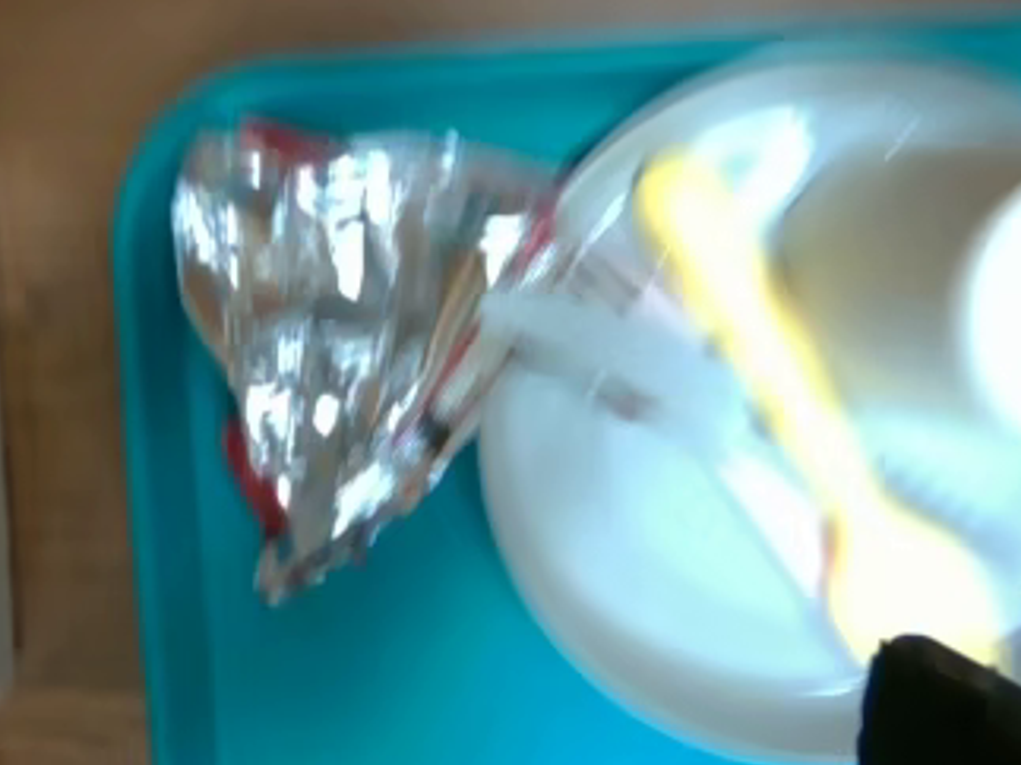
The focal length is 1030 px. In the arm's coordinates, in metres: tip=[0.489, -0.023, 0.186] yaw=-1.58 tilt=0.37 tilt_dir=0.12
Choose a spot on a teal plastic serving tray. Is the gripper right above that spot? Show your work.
Teal plastic serving tray: pixel (390, 738)
Going straight down, the gripper lands at: (411, 391)
Gap right in the image ≈ -0.006 m
Gap up in the image ≈ -0.108 m
Image right, in the arm's axes = (cos(yaw), sin(yaw)) = (cos(-1.58), sin(-1.58)) = (-0.009, -1.000)
Image up, in the arm's axes = (-sin(yaw), cos(yaw)) = (1.000, -0.009)
Move = gap right * image right + gap up * image up = -0.006 * (-0.009, -1.000) + (-0.108) * (1.000, -0.009) = (-0.108, 0.007) m
Target = tip + move = (0.489, -0.023) + (-0.108, 0.007) = (0.381, -0.016) m
Length of the move = sqrt((-0.108)^2 + 0.007^2) = 0.108 m
Lined up (within 0.02 m)? 0.108 >= 0.02, so no
